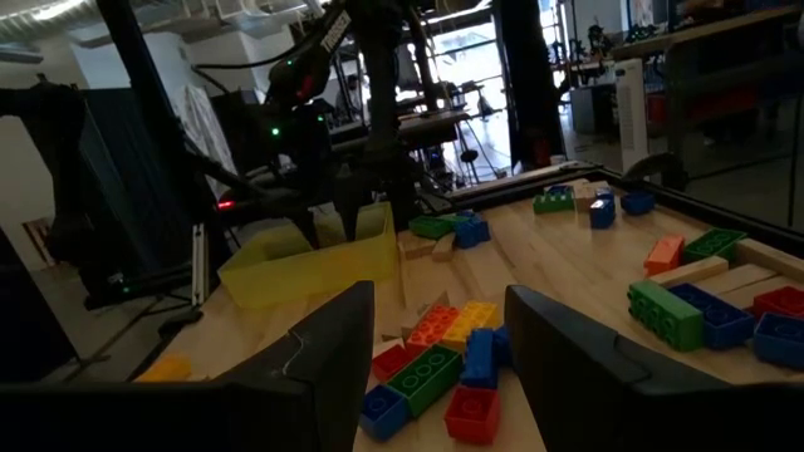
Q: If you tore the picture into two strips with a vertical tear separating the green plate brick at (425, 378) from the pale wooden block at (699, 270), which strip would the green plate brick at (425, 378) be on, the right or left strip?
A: left
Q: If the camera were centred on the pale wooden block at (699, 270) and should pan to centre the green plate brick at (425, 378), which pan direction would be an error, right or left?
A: right
